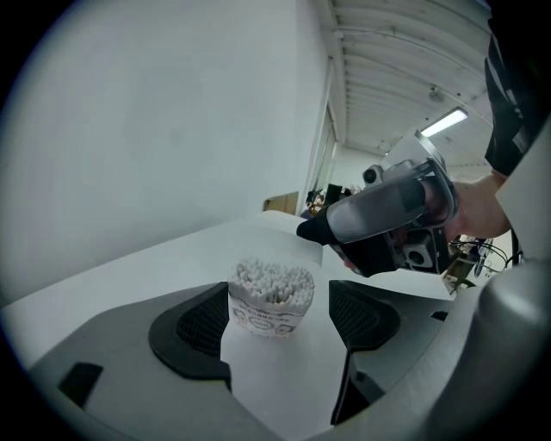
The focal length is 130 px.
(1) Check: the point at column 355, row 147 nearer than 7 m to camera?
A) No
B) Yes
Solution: B)
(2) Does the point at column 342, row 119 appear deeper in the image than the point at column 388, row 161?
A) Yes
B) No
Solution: A)
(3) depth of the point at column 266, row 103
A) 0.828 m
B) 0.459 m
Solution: B)
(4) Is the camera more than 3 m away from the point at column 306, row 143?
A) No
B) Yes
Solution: A)
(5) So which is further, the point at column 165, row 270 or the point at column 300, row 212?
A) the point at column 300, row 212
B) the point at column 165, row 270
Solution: A)
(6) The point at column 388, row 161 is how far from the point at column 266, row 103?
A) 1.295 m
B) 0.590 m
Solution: B)
